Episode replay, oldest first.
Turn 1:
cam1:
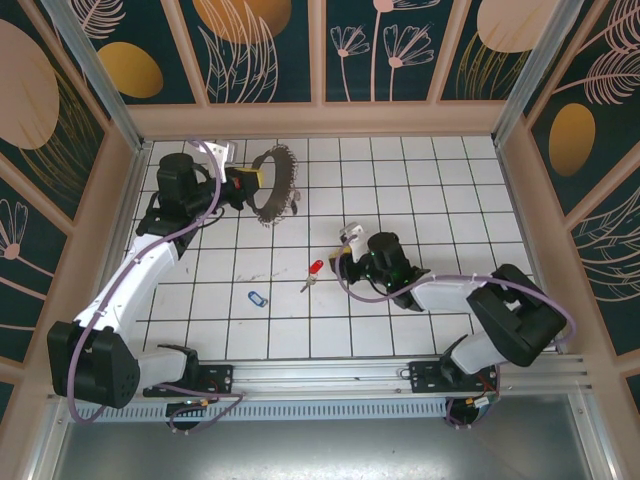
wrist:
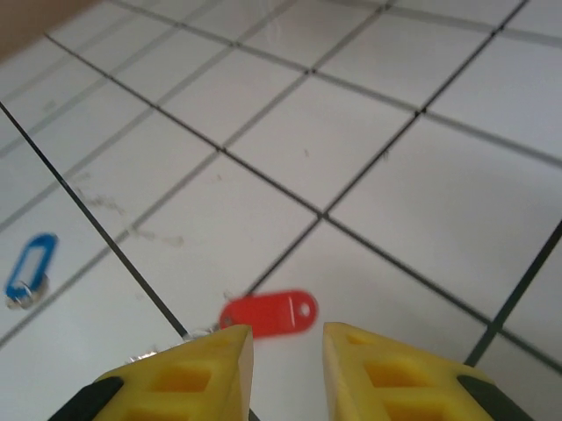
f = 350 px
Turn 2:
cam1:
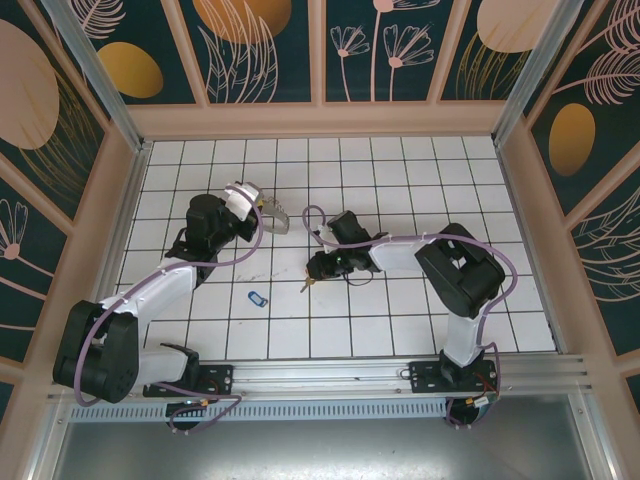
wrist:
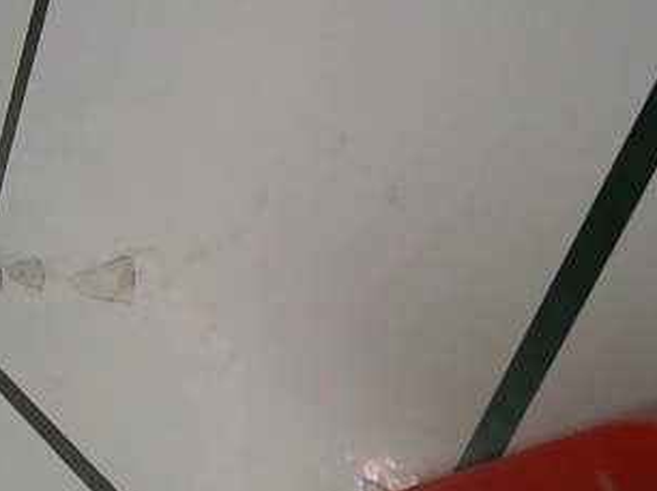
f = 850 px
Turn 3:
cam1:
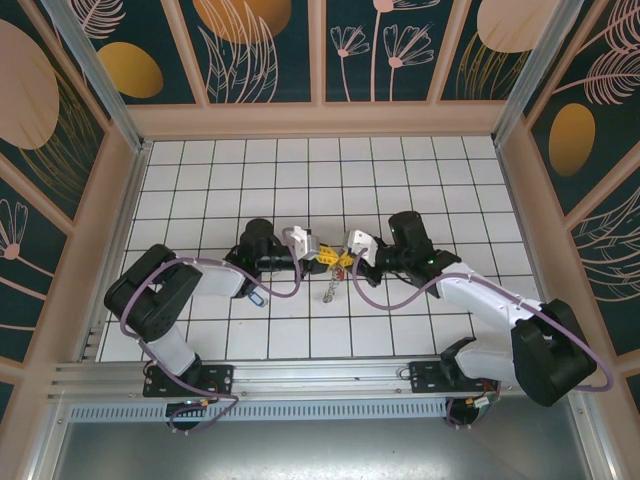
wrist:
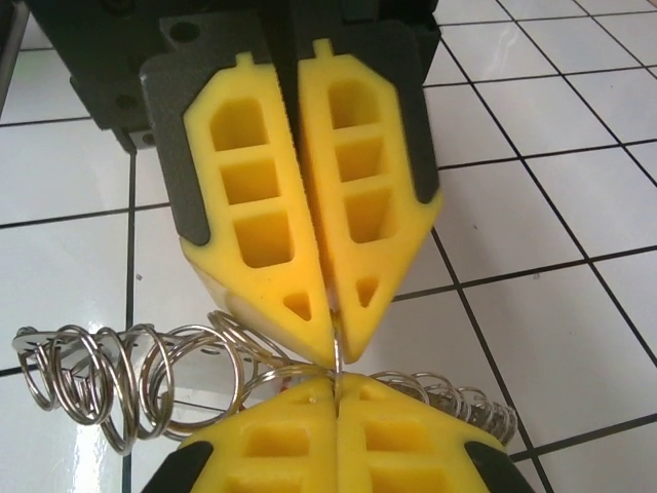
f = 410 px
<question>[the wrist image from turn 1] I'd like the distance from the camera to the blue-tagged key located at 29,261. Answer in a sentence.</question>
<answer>Looking through the camera, the blue-tagged key located at 29,261 is about 23.8 centimetres away.</answer>
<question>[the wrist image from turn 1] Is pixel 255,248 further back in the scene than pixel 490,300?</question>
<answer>yes</answer>
